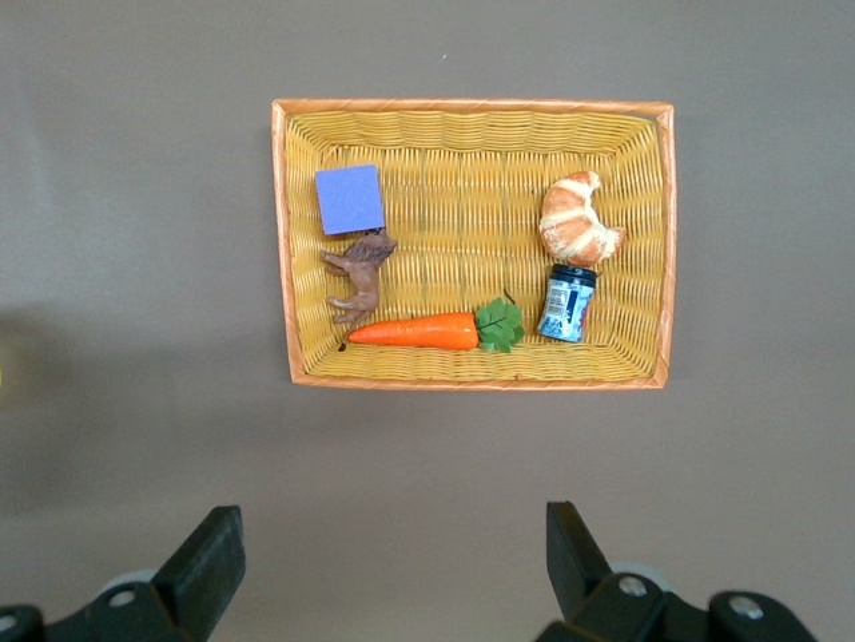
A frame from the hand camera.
Q1. by how far is the yellow basket seen at 283,241 above or below the gripper axis in the wrist cam image
Measure in millimeters. Digits only. Use signs: + is up.
A1. 99

Q2. Say whether the arm needs to shift left or right to align with the yellow basket seen at 283,241.
A2. left

Q3. Along the tool's pointing axis, how far past the tip is the yellow basket seen at 283,241? Measure in millimeters. Digits only.
A3. 360

